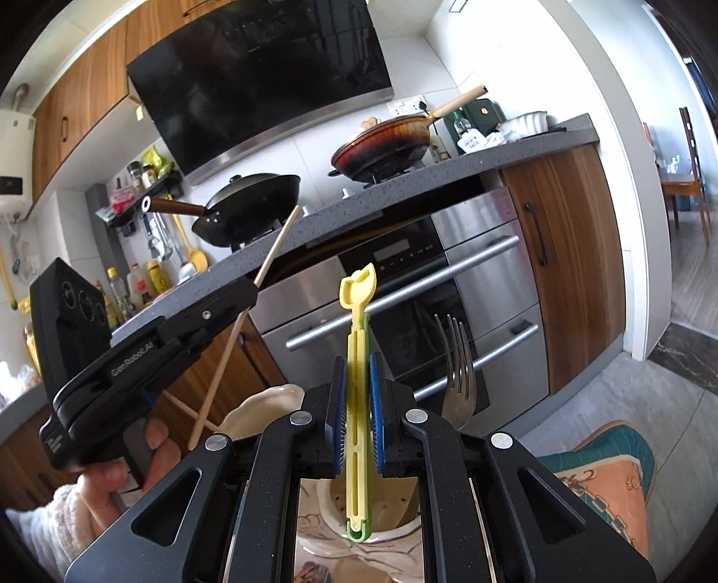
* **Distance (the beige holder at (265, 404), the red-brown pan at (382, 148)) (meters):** 0.666
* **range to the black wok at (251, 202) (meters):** 0.649
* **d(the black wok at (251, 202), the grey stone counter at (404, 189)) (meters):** 0.407
